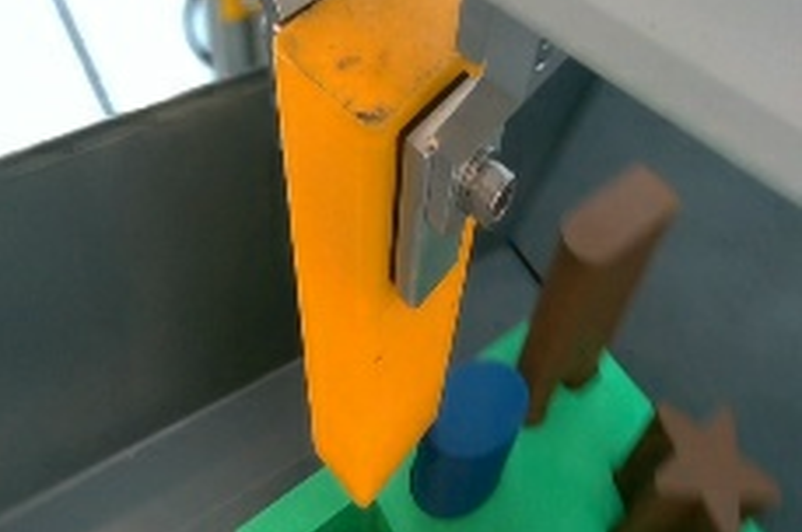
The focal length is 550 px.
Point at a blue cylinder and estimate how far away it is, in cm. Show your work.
Position in the image: (460, 460)
Endpoints: (435, 426), (506, 455)
Apparent size = √((506 − 435)² + (455 − 426)²) = 77 px
Actual size ≈ 3.4 cm
Distance = focal length × actual size / apparent size = 550 × 3.4 / 77 = 24.3 cm
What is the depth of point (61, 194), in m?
0.271
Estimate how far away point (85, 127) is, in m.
0.269
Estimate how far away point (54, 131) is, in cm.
34.2
